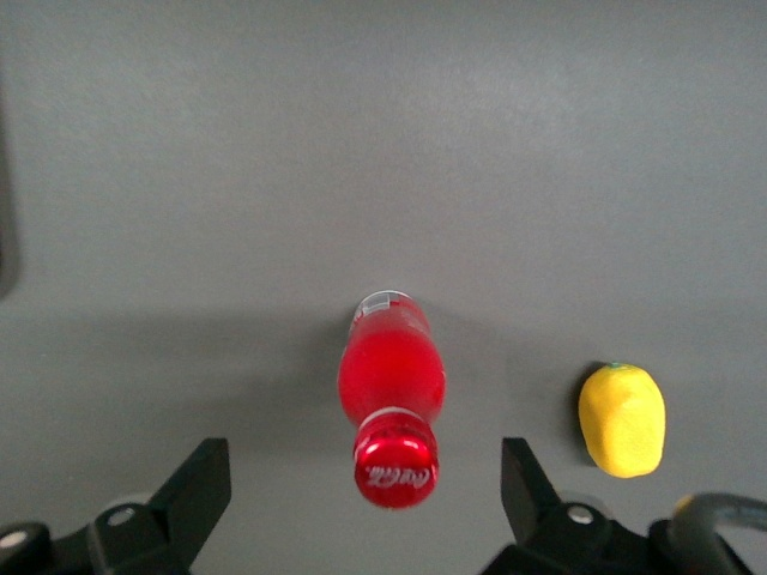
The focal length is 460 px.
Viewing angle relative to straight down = 10°
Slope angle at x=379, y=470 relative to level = 3°
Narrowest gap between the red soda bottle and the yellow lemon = 0.125 meters
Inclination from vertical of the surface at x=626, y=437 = 82°
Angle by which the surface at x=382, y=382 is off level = 72°
